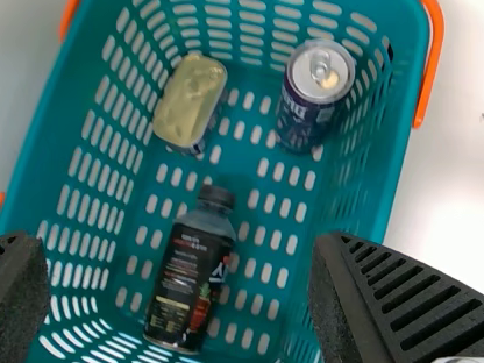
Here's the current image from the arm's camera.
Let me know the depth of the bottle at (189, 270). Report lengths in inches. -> The depth is 17.0 in.
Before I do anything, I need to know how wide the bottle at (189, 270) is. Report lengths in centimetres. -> I'd put it at 6.2 cm.
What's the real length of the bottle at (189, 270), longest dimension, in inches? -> I'd put the bottle at (189, 270) at 6.4 in.
